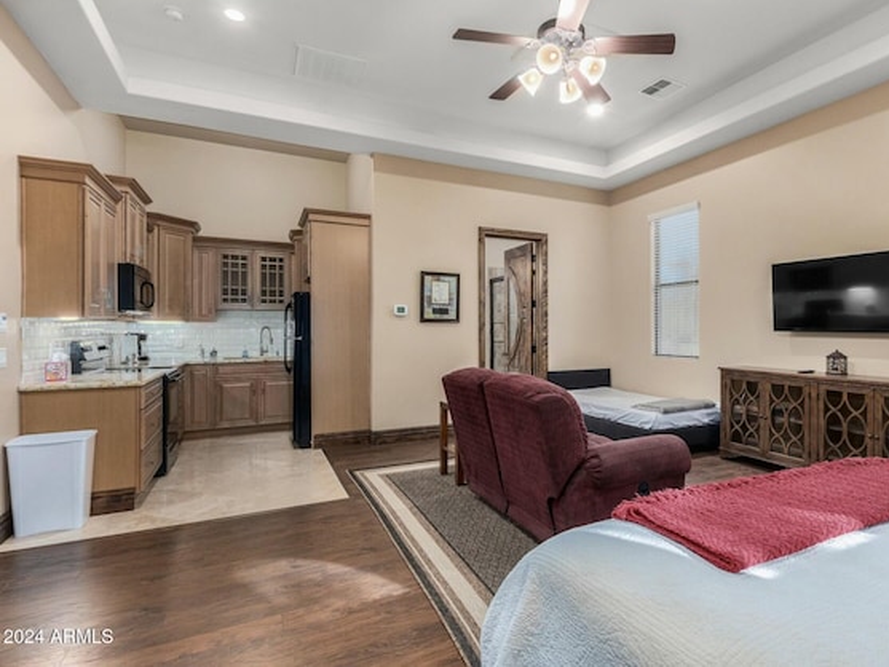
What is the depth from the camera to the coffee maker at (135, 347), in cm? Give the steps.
Edge pixels: (135, 331), (137, 368)
Real size across the view ≈ 40.3 cm
Size in pixels = √((137 - 135)² + (368 - 331)²) = 37 px
Focal length ≈ 490 px
Depth = focal length · real size / size in pixels = 490 · 40.3 / 37 = 533.7 cm
